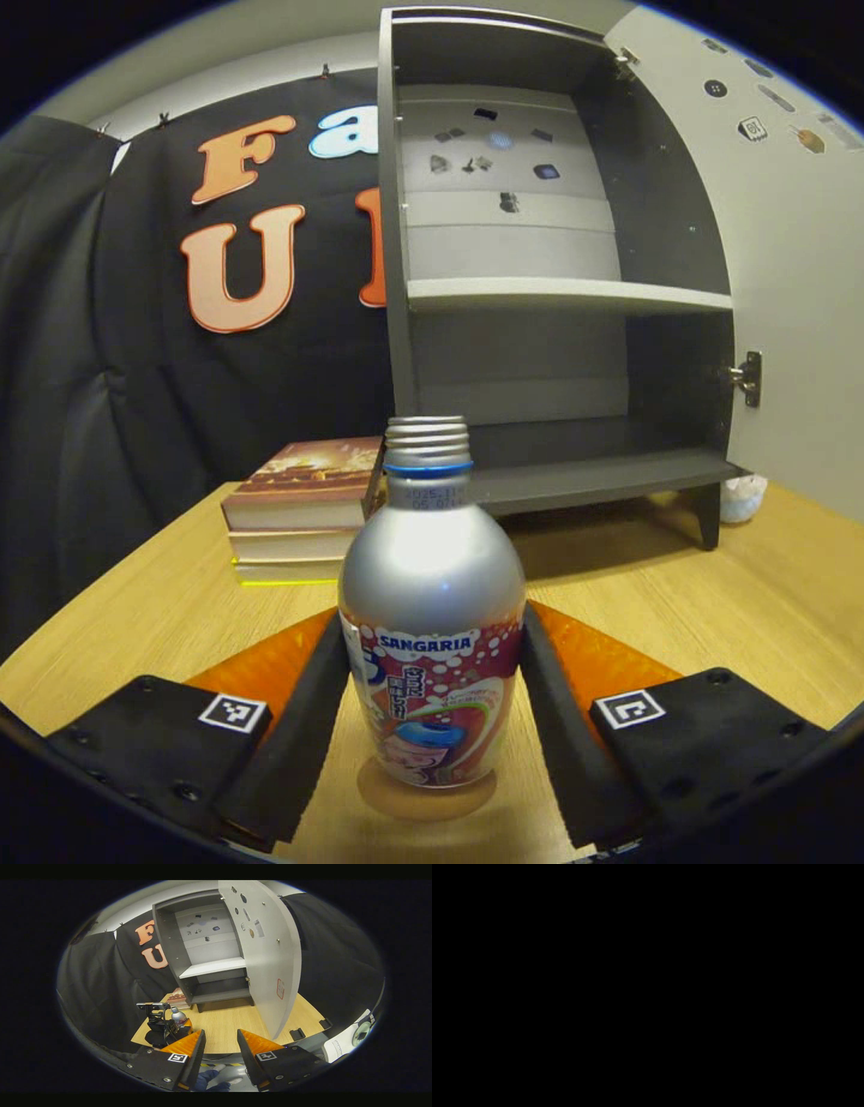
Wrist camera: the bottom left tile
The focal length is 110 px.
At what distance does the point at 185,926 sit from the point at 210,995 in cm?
71.0

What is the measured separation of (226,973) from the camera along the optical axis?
0.996 meters

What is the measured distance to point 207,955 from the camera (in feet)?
2.923

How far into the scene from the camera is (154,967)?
101.1 cm

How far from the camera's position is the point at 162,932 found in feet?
1.556

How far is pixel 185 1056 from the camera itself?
0.223ft

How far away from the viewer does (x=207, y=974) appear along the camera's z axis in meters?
0.984

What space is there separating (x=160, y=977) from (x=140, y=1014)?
0.729m

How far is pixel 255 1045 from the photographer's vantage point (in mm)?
91

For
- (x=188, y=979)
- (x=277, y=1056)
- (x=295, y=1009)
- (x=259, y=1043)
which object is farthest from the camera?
(x=188, y=979)

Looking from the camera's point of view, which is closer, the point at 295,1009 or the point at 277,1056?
the point at 277,1056

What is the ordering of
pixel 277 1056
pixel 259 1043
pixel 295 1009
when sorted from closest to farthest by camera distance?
pixel 277 1056
pixel 259 1043
pixel 295 1009

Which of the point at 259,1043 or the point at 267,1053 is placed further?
the point at 259,1043

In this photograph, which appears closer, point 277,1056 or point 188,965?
point 277,1056

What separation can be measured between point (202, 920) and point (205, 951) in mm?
344

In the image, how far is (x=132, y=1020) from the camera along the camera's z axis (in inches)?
38.84

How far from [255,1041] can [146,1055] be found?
4.77 inches

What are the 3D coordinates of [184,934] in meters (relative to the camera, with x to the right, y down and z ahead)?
(-0.270, -0.503, 0.773)

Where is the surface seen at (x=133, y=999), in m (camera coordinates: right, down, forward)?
(-1.105, 0.180, 1.034)

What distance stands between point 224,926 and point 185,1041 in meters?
0.926

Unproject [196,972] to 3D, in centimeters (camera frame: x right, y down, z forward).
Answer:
(-11.7, -9.4, 63.4)

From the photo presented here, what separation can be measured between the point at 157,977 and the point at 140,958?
35.2 centimetres

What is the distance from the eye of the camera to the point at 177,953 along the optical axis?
0.658m
